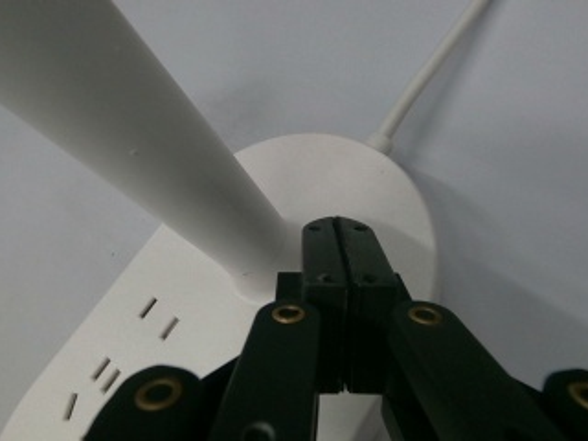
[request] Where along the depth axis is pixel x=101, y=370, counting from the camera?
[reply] Approximately 13.2 centimetres.
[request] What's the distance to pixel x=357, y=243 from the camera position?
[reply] Approximately 8.9 centimetres.
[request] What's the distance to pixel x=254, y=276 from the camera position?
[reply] Approximately 9.7 centimetres.
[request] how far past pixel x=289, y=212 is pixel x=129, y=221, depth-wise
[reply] Approximately 6.7 centimetres.
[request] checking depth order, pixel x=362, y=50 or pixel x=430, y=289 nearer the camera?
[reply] Pixel x=430, y=289.
